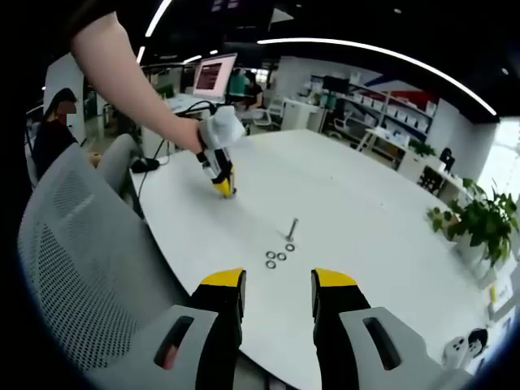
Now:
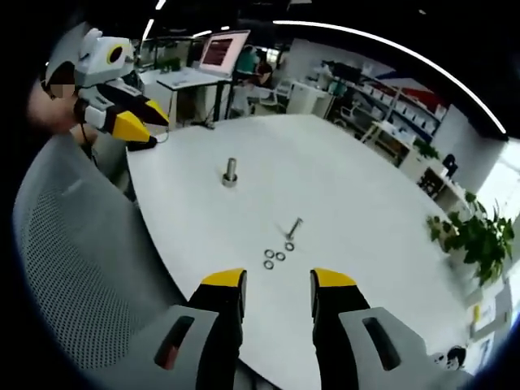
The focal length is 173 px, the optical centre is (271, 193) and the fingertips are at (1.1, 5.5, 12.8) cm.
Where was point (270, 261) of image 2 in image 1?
[272, 261]
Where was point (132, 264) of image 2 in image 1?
[142, 272]
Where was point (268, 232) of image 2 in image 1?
[268, 236]
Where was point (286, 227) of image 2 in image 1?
[285, 230]
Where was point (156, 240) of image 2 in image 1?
[164, 251]
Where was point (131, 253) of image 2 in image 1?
[141, 263]
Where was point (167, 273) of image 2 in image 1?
[175, 279]
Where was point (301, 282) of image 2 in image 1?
[301, 280]
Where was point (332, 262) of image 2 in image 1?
[333, 260]
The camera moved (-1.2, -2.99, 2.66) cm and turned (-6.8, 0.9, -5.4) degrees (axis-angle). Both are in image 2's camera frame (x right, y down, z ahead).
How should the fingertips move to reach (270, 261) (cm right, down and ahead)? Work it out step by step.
Match in image 1: (272, 261)
Lens distortion: small
Corrected for the turn = (272, 261) rotated by (6.8, -0.9, 5.4) degrees = (264, 238)
Shift in y = 238 - 261 = -23 px
Pixels from centre = 238 - 193 = 45 px
Depth = (focal length * move down - pixels from centre * move ahead) / shift = (173 * (-2.99) - 45 * 2.66) / (-23) = (-517.27 - 119.7) / (-23) = -636.97 / (-23) = 27.7 cm
Right of the camera ≈ -0.3 cm
Down from the camera ≈ 11.5 cm
Offset = (right, down, depth) - fingertips = (-0.3, 11.5, 27.7) - (1.1, 5.5, 12.8) = (-1.4, 6.0, 14.9) cm
Is that point where the fingertips would close? no
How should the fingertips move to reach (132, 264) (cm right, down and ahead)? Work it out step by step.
Match in image 1: (142, 272)
Lens distortion: too large to triangulate
Estimated depth ≈ 19.5 cm
Right of the camera ≈ -22.9 cm
Down from the camera ≈ 11.6 cm
Offset = (right, down, depth) - fingertips = (-22.9, 11.6, 19.5) - (1.1, 5.5, 12.8) = (-24.0, 6.1, 6.7) cm
Is that point where the fingertips would close? no
